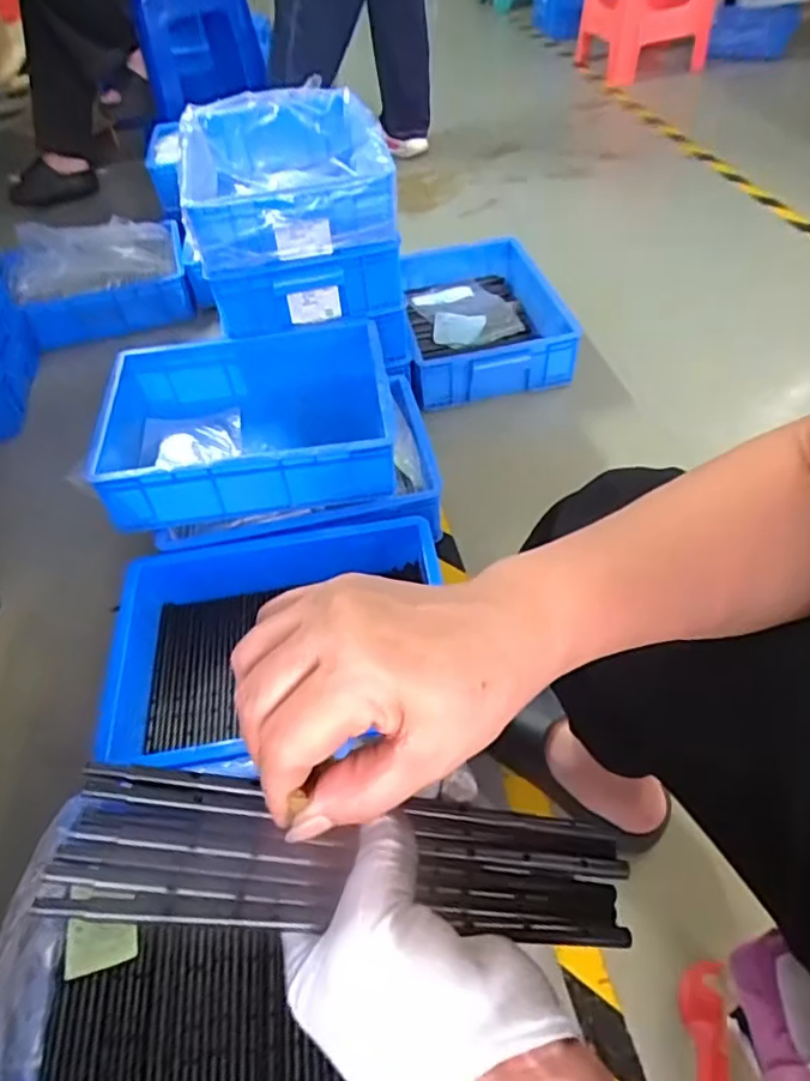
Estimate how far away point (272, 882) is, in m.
0.266
